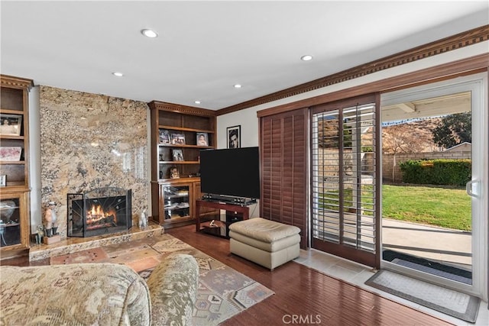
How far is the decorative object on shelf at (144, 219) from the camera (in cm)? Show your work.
Opposite edges: (143, 208), (143, 228)
True size: about 38.6 cm
Apparent size = 228 - 208 = 20 px
Focal length: about 230 px
Distance = focal length * true size / apparent size = 230 * 38.6 / 20 = 443.9 cm
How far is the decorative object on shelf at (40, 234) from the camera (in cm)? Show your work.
Opposite edges: (40, 224), (40, 243)
True size: about 28.8 cm
Apparent size = 243 - 224 = 19 px
Distance = focal length * true size / apparent size = 230 * 28.8 / 19 = 348.6 cm
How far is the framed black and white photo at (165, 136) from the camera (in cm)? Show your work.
Opposite edges: (164, 129), (164, 143)
True size: about 29.8 cm
Apparent size = 143 - 129 = 14 px
Distance = focal length * true size / apparent size = 230 * 29.8 / 14 = 489.6 cm
